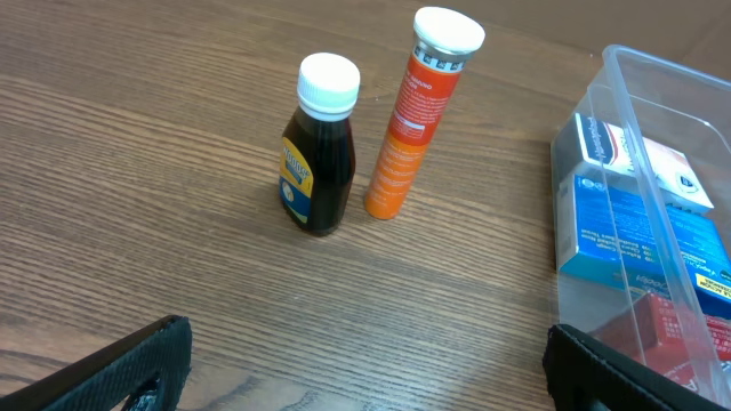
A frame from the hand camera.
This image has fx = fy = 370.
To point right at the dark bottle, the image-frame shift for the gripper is up.
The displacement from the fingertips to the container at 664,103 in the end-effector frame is 26 cm right, 1 cm up and 26 cm forward.
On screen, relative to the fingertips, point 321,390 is lower.
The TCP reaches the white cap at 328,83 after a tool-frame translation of 2 cm left, 5 cm up and 11 cm forward.
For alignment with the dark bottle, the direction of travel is left.
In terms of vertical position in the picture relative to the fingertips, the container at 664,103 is further up.
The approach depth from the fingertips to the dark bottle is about 12 cm.
